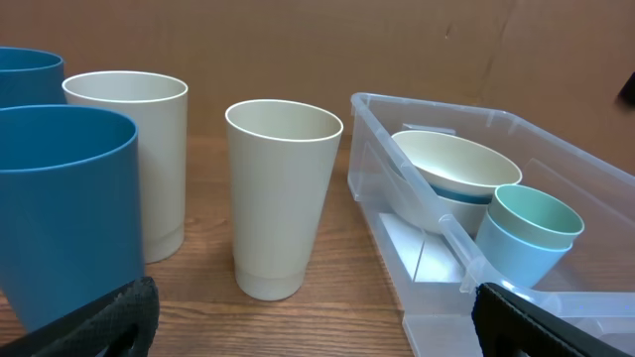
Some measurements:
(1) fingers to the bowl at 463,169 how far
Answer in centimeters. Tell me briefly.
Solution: The fingertips are 44.6 cm from the bowl at 463,169.
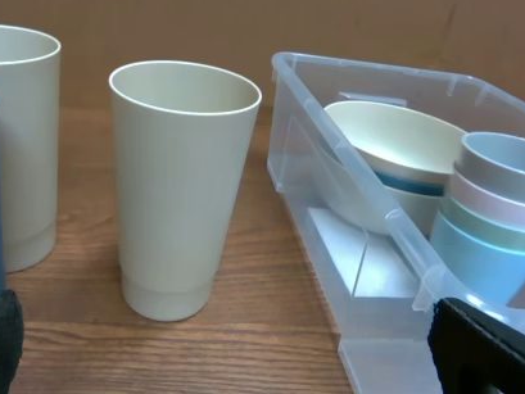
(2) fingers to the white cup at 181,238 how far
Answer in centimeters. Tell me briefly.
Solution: The fingertips are 16.4 cm from the white cup at 181,238.
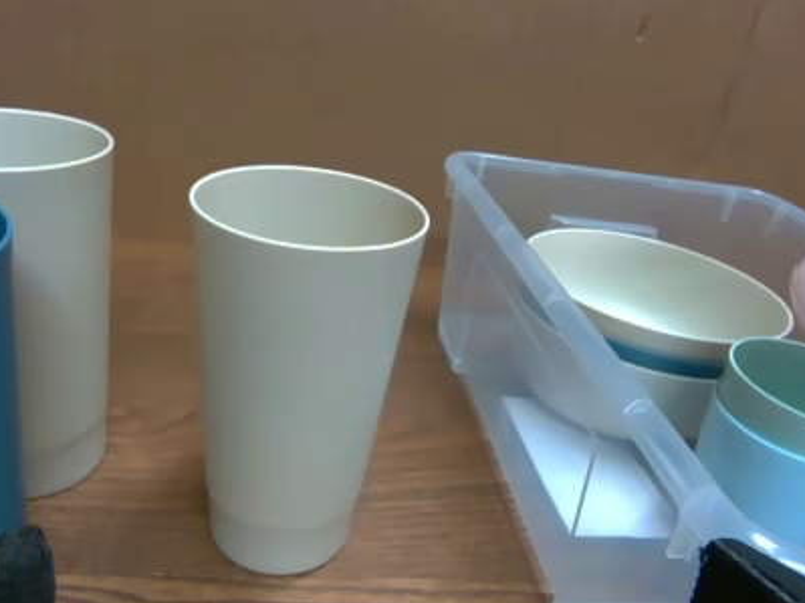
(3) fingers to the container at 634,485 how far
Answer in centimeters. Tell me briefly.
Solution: The fingertips are 16.7 cm from the container at 634,485.
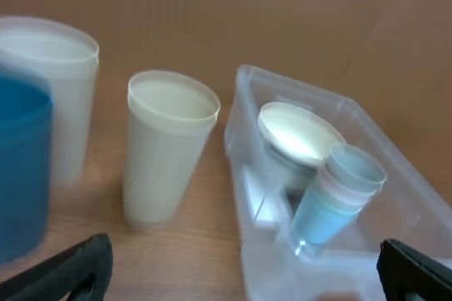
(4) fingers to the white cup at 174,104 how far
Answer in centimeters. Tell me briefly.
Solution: The fingertips are 24.5 cm from the white cup at 174,104.
